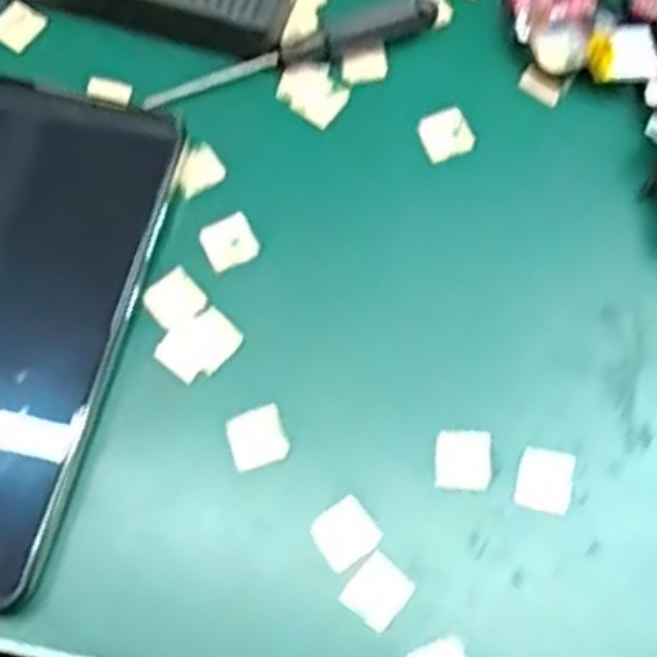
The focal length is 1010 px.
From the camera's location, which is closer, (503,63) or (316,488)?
(316,488)

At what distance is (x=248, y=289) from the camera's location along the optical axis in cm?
33.1

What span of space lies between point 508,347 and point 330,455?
0.221ft

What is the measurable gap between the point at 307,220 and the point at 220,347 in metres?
0.053

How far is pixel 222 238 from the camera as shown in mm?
334

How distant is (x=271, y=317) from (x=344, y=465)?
0.053 meters

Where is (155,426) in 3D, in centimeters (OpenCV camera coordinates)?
(-5.4, 3.0, 31.5)

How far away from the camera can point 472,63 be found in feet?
1.184

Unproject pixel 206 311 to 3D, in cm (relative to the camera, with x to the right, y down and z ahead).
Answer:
(-4.0, -0.6, 32.7)

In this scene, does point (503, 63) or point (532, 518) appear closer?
point (532, 518)

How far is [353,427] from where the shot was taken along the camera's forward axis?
315 mm

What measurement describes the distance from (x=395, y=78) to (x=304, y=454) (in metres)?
0.139

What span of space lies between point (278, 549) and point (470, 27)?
19.8 cm

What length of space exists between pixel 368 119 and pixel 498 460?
12.8cm

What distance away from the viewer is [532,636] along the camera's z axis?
0.979 ft

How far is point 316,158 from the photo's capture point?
0.349 m

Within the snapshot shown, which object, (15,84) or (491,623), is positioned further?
(15,84)

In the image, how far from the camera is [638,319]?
33.1cm

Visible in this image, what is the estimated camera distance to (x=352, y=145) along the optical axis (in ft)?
1.150

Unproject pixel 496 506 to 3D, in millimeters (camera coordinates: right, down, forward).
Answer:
(51, 54, 308)

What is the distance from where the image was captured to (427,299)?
33.0 cm
